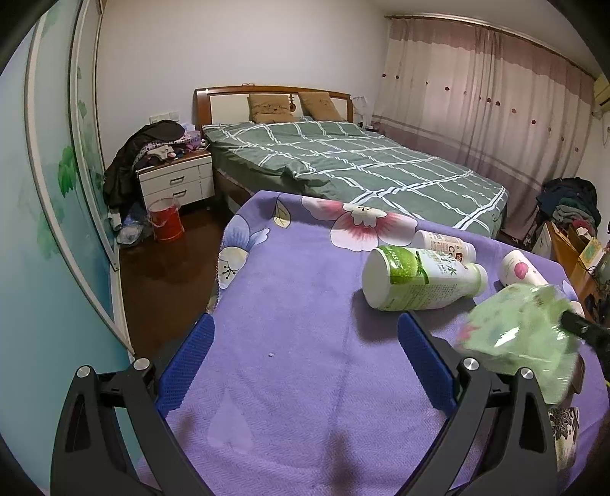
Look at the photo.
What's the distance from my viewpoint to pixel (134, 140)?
The depth is 1.226 metres.

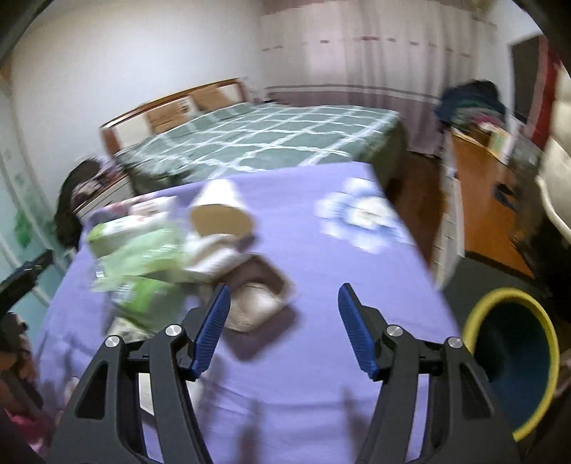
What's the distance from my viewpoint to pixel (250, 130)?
The depth is 1.516 metres.

